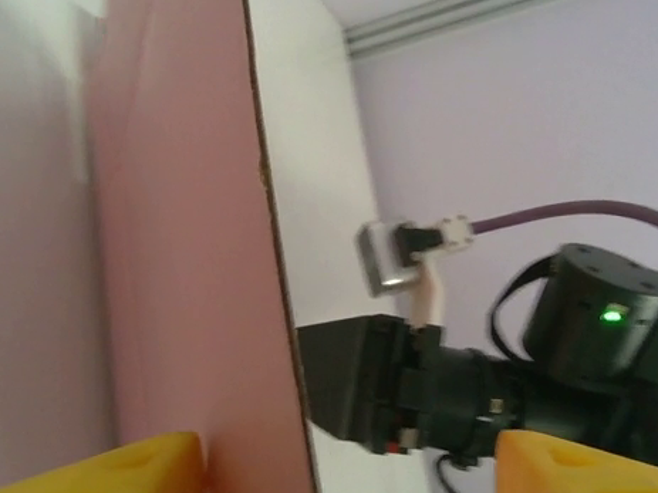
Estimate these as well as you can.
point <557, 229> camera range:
718 mm
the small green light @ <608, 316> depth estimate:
245 mm
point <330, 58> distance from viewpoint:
694 mm
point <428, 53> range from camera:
788 mm
